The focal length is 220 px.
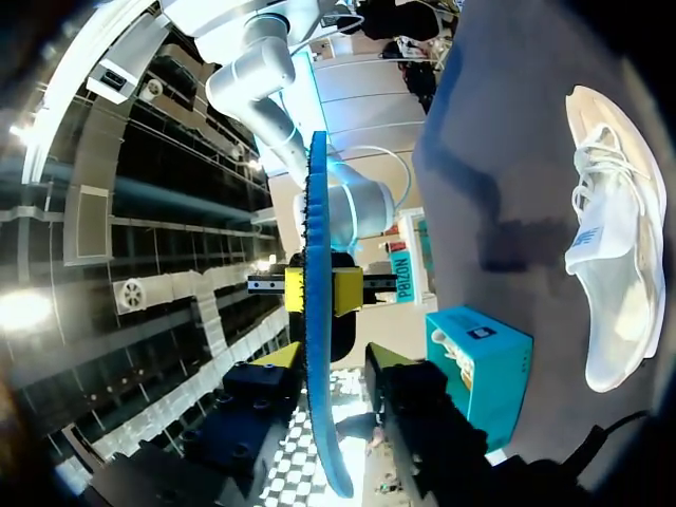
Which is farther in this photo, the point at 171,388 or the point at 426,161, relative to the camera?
the point at 171,388

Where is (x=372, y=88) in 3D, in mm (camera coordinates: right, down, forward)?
(412, -1949, 1983)

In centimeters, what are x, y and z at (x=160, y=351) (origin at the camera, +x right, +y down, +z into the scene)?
(-356.8, 187.2, 318.2)

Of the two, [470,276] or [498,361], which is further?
[470,276]

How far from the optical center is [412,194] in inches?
81.02

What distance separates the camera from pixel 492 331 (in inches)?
14.57

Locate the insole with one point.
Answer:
[318,190]

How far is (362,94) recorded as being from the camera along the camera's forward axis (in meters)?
2.003

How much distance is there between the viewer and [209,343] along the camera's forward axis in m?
4.382

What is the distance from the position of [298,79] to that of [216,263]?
4.943 meters

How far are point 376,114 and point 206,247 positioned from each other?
4834mm

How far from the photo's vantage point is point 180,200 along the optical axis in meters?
3.798

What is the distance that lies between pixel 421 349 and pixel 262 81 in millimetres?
2845

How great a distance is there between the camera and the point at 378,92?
198.3 cm

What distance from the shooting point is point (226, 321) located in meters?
5.238

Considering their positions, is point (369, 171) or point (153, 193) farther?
point (153, 193)

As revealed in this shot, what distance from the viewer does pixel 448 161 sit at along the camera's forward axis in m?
0.553

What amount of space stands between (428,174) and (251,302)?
6474mm
